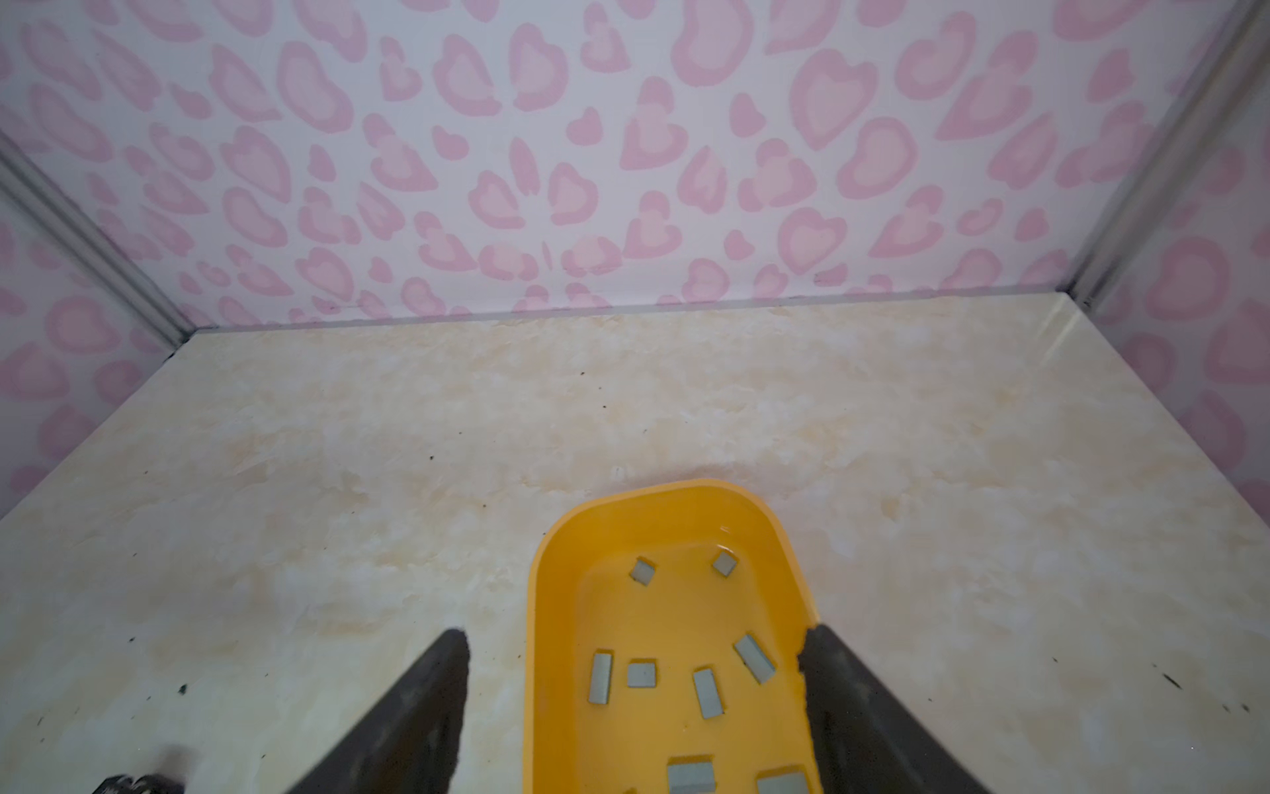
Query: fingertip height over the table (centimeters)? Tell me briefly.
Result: The drop is 23.2 cm.
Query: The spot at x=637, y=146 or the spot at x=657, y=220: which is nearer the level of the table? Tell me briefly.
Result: It's the spot at x=657, y=220.
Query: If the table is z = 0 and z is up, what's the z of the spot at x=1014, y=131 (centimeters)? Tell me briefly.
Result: Its height is 14.4 cm.
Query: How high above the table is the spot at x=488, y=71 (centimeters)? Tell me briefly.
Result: Its height is 23.6 cm.
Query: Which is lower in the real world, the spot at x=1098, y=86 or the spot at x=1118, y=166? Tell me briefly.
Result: The spot at x=1118, y=166 is lower.
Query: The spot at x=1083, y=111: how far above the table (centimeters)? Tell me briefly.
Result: It's 15.5 cm up.
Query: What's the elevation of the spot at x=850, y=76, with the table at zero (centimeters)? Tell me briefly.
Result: It's 19.9 cm up.
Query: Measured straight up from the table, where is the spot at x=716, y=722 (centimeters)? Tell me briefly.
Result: Its height is 0.0 cm.
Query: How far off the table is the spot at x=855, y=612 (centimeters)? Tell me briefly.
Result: It's 0.0 cm up.
